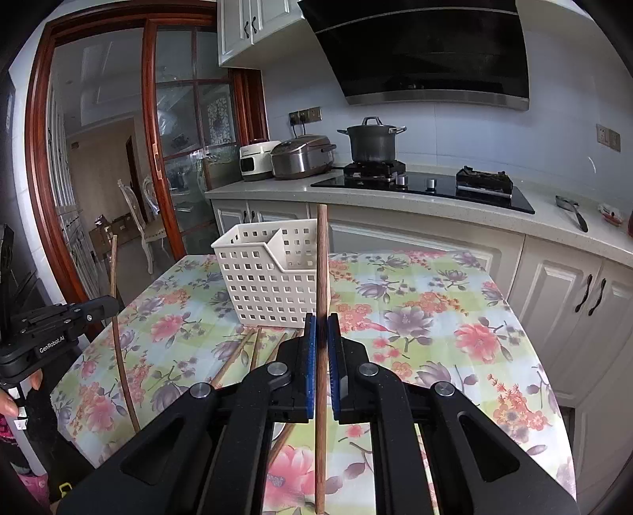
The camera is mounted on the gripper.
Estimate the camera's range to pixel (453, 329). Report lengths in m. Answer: approx. 0.317 meters
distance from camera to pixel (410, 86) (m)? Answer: approx. 0.823 meters
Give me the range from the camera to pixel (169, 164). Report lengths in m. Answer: approx. 1.208 meters
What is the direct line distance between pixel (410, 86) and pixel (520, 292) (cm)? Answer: approx. 93.3 centimeters
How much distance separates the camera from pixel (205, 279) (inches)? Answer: approx. 21.0 inches
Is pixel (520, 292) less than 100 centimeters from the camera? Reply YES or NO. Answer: YES
